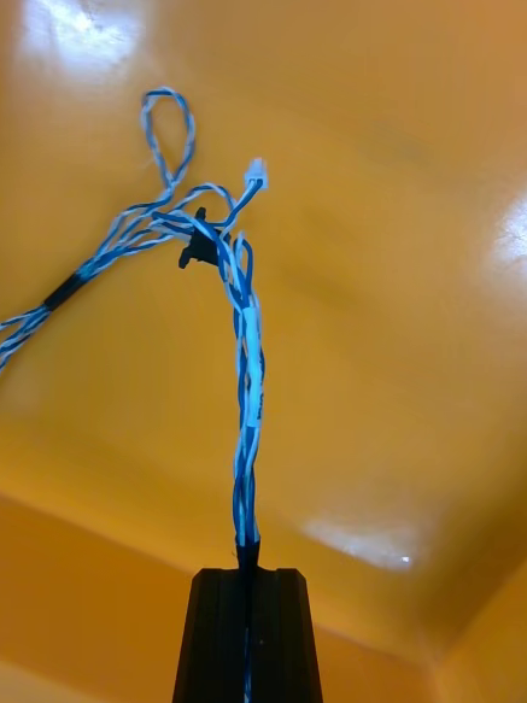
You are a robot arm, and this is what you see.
Is point (x=235, y=13) farther from the camera than point (x=300, y=479)? True or false?

false

whether point (x=322, y=621) is farther from the viewer than point (x=368, y=215)
True or false?

true

Range to point (x=482, y=505) in cm? Just the number.

20.5

